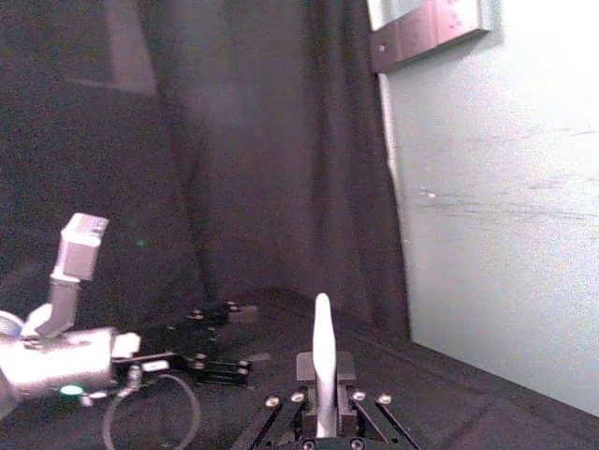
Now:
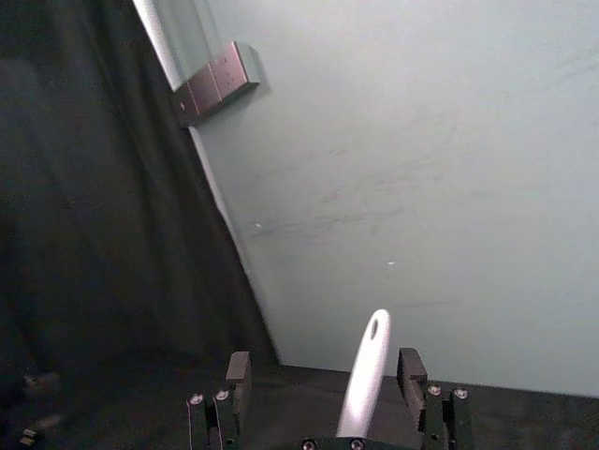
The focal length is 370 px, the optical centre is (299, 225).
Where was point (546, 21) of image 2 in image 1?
out of view
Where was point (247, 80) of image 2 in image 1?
[479, 26]
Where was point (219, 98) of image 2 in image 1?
[432, 44]
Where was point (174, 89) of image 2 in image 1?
[375, 28]
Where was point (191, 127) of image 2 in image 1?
[381, 74]
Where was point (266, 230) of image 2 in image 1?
[440, 202]
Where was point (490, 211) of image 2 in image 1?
out of view
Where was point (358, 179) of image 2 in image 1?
[598, 170]
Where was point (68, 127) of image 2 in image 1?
[266, 56]
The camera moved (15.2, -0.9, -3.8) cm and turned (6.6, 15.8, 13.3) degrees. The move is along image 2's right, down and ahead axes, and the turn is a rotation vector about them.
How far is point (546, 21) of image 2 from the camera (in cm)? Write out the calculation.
In image 1: out of view, so can't triangulate
Depth by eye ≈ 48.1 cm
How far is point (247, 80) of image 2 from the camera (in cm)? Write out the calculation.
In image 1: (479, 26)
Lens distortion: small
With the camera's turn undone = (479, 26) rotated by (-6.6, -15.8, -13.3) degrees = (321, 69)
Parallax in x = 321 − 247 = 74 px
Pixels from centre = 321 − 299 = 22 px
Depth = (focal length × move right − pixels from centre × move ahead) / parallax = (370 × 15.2 − 22 × (-3.8)) / 74 = (5624 − (-83.6)) / 74 = 5707.6 / 74 = 77.1 cm
